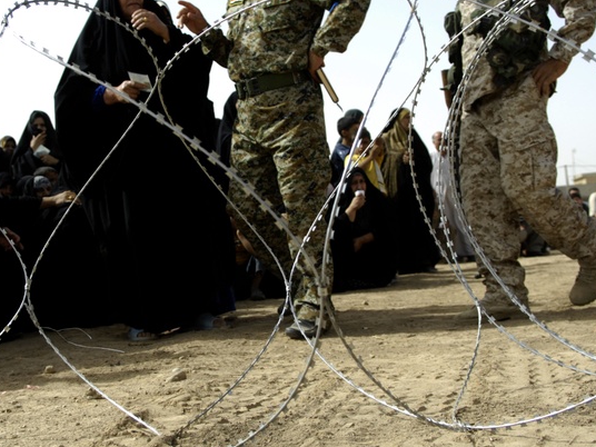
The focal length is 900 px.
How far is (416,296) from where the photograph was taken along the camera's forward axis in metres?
7.42

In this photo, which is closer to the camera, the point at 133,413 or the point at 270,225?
the point at 133,413

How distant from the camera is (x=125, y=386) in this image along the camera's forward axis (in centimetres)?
391

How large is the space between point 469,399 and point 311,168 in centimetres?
192

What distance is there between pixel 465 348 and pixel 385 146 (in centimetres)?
593

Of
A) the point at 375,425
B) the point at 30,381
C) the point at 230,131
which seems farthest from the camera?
the point at 230,131

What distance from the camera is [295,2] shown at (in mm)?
4931

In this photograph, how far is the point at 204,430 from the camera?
309cm

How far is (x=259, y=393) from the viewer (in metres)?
3.62

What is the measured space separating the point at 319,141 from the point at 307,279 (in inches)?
30.2

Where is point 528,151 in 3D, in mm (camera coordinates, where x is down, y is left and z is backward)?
(-372, -1188, -4792)

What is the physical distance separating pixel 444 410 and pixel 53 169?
5.55 m

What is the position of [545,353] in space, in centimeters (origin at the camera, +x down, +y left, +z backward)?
(57, -108, -409)

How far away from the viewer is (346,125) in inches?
342

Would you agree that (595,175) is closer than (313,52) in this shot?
No

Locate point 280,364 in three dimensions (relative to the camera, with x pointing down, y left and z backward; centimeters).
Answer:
(65, 8, -419)

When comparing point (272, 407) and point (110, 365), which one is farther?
point (110, 365)

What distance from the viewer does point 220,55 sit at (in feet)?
17.3

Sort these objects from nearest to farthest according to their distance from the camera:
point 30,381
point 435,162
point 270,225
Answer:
point 30,381 < point 270,225 < point 435,162

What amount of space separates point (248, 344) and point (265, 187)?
915 millimetres

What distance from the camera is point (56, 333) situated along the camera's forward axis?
5.86 metres

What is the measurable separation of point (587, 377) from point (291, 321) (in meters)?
2.07

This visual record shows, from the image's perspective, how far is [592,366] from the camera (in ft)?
12.1
